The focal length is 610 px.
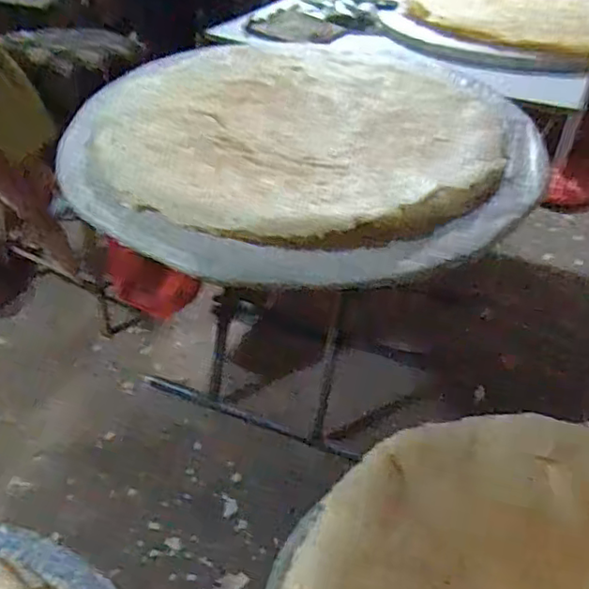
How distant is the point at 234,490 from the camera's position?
1241 mm

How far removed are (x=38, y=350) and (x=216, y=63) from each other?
0.949 metres

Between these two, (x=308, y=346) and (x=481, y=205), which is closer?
(x=481, y=205)

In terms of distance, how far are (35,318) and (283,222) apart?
111.5 centimetres

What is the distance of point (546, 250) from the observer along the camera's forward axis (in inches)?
82.17

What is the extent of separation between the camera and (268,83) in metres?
1.063

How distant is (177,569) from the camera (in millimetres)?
1113

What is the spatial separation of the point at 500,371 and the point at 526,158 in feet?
2.344

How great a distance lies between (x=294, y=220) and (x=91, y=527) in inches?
31.21

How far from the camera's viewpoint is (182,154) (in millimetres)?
880

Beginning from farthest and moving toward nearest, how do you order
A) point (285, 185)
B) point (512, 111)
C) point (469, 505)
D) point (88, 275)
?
1. point (88, 275)
2. point (512, 111)
3. point (285, 185)
4. point (469, 505)

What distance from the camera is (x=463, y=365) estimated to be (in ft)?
4.946

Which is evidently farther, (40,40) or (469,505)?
(40,40)

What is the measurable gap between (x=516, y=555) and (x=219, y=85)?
0.837m

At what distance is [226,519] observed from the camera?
118.9cm

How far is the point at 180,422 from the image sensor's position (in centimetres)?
137.4

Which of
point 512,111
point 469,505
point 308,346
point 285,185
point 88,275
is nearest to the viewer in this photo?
point 469,505

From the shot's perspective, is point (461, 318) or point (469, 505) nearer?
point (469, 505)

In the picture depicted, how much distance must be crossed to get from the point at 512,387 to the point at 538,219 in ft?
3.074

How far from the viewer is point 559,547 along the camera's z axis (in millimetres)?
667

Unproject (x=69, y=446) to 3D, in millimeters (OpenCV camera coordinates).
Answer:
(-472, 320, 1291)

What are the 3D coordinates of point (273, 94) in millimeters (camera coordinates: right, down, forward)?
(-36, -338, 1038)

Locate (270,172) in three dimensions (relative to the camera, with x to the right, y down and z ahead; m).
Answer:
(-0.033, -0.167, 0.838)
